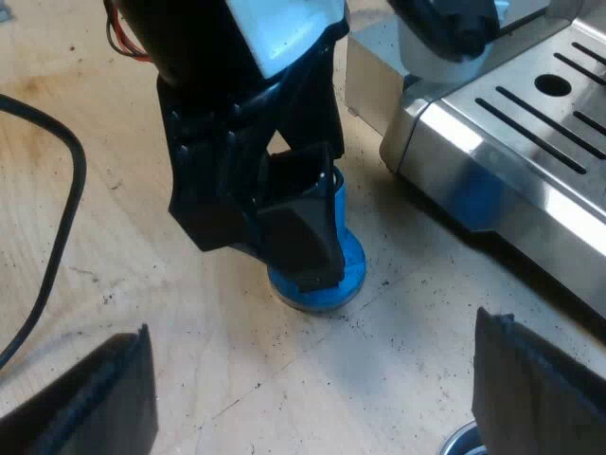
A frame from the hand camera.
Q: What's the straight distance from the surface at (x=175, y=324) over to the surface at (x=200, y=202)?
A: That's roughly 12.9 centimeters.
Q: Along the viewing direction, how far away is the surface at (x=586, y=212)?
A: Around 25.3 centimeters.
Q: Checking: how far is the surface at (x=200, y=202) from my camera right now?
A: About 17.0 centimeters from the camera.
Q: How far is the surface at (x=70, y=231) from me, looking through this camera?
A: Somewhere near 31.9 centimeters.
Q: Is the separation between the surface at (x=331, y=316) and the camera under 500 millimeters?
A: Yes
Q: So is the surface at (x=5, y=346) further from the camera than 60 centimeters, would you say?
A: No
